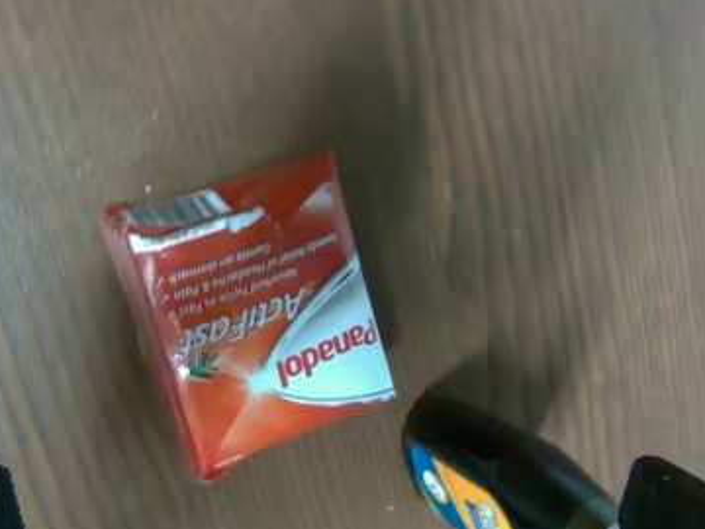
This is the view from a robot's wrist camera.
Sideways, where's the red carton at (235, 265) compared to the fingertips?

left: 1.9 centimetres

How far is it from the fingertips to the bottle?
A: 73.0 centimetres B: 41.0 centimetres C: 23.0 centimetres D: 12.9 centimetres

D

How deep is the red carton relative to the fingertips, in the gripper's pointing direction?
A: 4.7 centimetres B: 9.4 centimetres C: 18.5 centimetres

B

